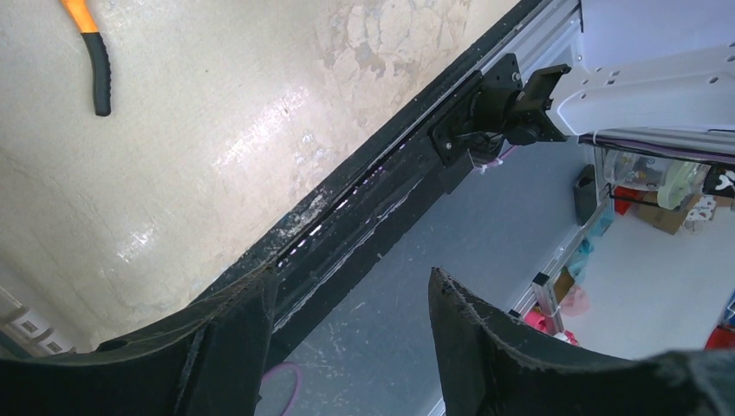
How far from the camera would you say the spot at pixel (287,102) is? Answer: 15.2 in.
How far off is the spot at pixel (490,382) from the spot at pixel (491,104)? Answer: 19.2 in.
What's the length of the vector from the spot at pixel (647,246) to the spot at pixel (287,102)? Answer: 112.9 in.
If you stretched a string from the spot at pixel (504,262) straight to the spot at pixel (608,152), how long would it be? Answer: 14.6 in.
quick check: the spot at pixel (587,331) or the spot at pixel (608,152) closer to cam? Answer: The spot at pixel (608,152).
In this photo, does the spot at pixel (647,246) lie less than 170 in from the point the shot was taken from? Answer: Yes.
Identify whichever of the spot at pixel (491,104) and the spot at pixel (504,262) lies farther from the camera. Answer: The spot at pixel (504,262).
